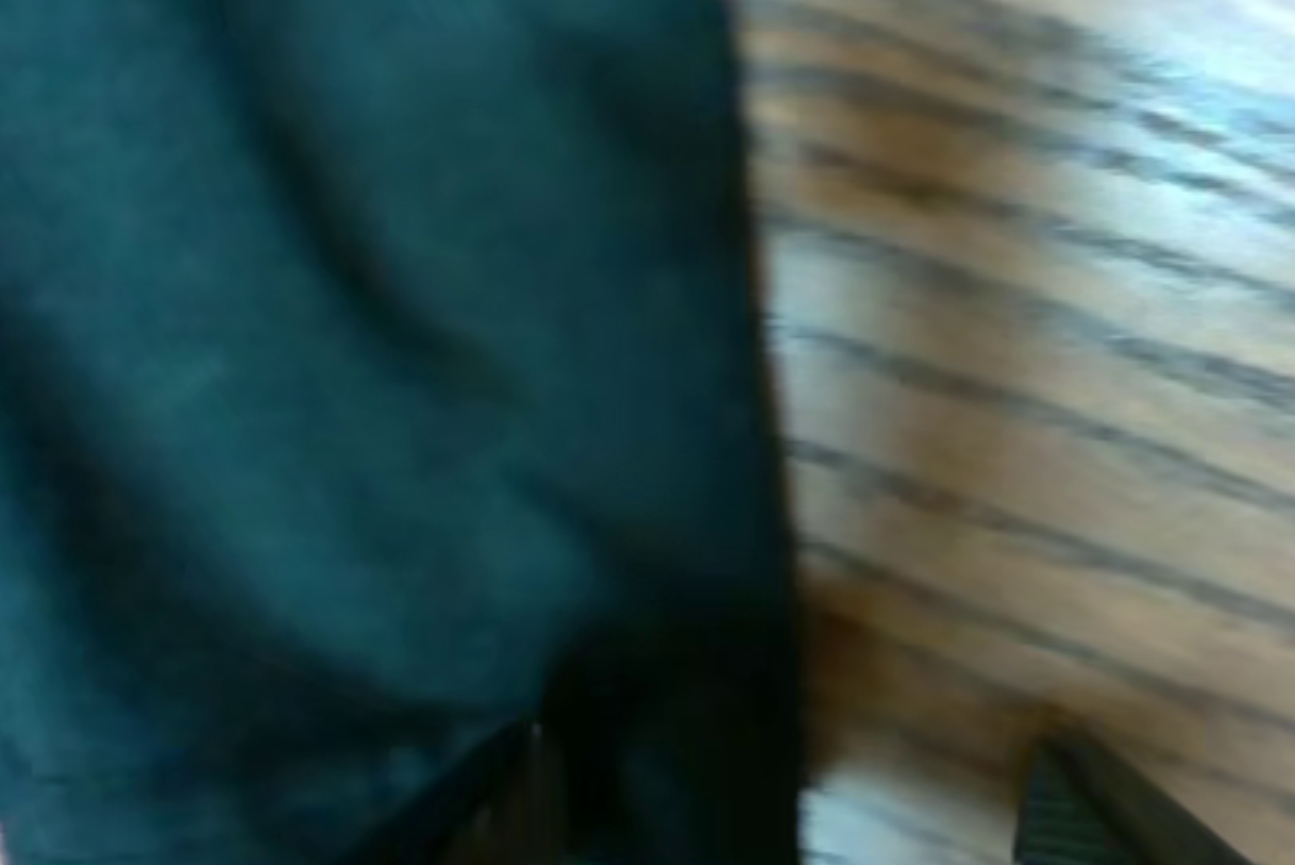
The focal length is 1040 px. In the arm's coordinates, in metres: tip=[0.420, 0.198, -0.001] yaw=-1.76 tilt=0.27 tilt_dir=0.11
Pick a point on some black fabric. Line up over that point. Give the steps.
Black fabric: pixel (275, 461)
Going straight down, the gripper lands at: (789, 760)
Error right in the picture ~ -0.047 m
Error up in the picture ~ 0.029 m
Picture right, in the arm's axes = (cos(yaw), sin(yaw)) = (cos(-1.76), sin(-1.76)) = (-0.188, -0.982)
Picture up, in the arm's axes = (-sin(yaw), cos(yaw)) = (0.982, -0.188)
Move = error right * picture right + error up * picture up = -0.047 * (-0.188, -0.982) + 0.029 * (0.982, -0.188) = (0.037, 0.041) m
Target = tip + move = (0.420, 0.198) + (0.037, 0.041) = (0.457, 0.239) m
Length of the move = sqrt(0.037**2 + 0.041**2) = 0.055 m
Lined up already (within 0.02 m)? 0.055 >= 0.02, so no
